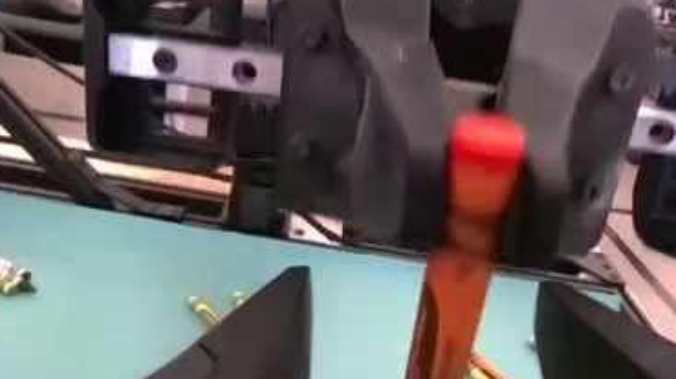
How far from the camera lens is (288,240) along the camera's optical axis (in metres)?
0.587

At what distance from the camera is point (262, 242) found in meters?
0.581

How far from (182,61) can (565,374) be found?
11.4 centimetres

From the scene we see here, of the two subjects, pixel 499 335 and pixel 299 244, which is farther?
pixel 299 244

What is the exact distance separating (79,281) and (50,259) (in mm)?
38

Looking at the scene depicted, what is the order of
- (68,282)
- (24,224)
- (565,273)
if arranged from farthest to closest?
(565,273) > (24,224) > (68,282)

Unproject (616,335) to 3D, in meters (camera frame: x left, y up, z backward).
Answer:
(-0.038, -0.020, -0.078)

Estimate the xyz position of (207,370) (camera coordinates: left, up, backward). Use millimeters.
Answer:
(15, -21, -71)

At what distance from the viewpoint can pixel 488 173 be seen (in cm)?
9.6

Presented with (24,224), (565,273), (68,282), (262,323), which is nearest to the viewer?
(262,323)

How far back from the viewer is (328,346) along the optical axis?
1.523ft

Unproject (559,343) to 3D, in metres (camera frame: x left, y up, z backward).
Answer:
(-0.035, -0.024, -0.092)

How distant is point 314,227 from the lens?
0.600 metres

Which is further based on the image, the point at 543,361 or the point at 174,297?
the point at 174,297

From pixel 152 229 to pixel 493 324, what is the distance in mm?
325

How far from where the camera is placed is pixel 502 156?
0.095 meters

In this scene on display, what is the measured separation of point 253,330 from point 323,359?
0.383m

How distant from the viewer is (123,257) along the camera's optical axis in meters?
0.519

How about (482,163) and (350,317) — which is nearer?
(482,163)

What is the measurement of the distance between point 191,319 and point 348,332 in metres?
0.125

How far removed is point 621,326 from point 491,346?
0.445m

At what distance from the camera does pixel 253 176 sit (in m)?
0.551

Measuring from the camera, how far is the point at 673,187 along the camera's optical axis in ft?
0.474
